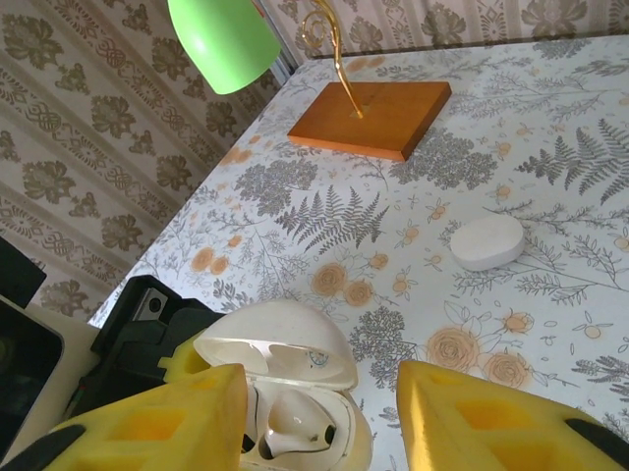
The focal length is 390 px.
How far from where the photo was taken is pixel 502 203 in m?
0.362

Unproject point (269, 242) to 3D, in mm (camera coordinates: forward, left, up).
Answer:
(491, 61, -10)

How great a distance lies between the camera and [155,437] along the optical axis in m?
0.072

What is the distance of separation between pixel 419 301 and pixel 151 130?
55.5 cm

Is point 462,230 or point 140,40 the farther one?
point 140,40

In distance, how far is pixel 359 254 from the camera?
410 millimetres

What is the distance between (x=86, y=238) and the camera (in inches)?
25.11

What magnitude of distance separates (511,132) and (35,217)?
0.666 m

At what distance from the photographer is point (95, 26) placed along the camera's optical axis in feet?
1.884

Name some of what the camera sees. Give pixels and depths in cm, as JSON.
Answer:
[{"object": "case", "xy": [285, 332], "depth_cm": 9.2}]

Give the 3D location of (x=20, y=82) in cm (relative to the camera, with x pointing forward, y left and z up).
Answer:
(53.0, 41.5, 21.3)

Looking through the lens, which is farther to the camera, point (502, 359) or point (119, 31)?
point (119, 31)

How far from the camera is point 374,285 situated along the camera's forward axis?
14.90 inches

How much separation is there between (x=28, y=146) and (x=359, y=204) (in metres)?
0.490

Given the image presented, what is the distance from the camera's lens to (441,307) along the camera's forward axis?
33.3cm

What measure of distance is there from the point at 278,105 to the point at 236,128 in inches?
4.98

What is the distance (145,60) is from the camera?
0.632m

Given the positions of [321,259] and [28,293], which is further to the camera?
[321,259]
